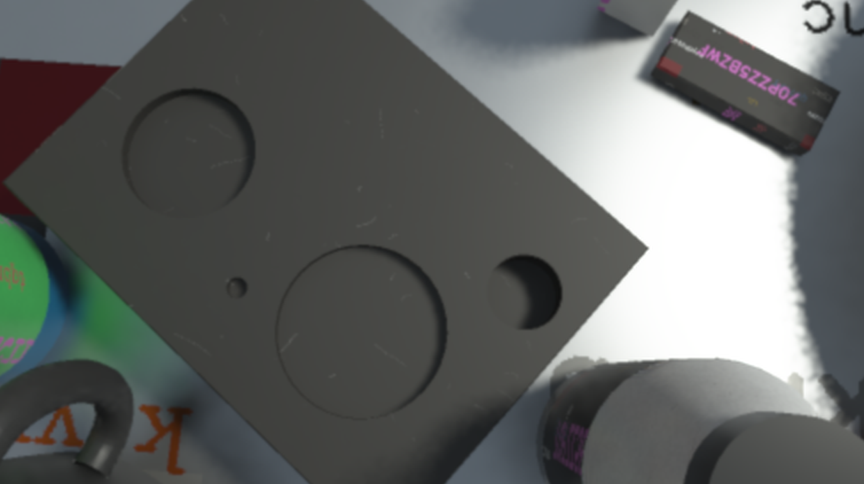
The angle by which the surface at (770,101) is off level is 0 deg.
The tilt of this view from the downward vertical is 8 deg.
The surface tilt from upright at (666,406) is 24 deg.
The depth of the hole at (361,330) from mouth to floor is 4mm.
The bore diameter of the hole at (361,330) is 46mm.
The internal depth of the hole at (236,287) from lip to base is 4mm.
